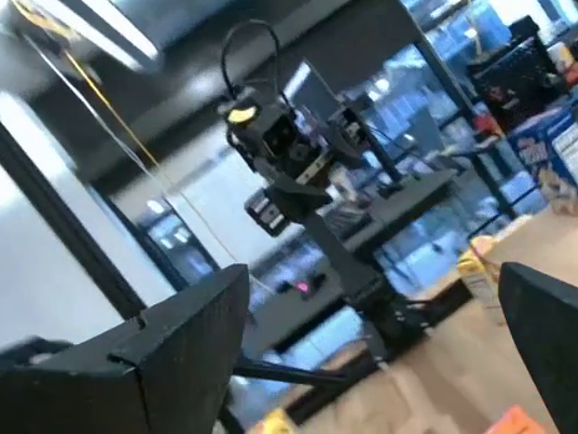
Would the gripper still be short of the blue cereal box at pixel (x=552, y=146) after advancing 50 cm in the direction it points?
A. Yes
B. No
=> B. No
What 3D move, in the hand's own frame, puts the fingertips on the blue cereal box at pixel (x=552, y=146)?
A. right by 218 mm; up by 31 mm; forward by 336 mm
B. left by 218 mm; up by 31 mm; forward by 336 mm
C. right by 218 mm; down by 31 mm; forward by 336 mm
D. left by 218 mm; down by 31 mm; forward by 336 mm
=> C. right by 218 mm; down by 31 mm; forward by 336 mm
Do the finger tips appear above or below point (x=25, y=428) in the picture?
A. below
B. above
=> B. above
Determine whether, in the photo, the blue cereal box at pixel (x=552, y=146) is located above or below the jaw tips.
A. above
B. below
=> A. above
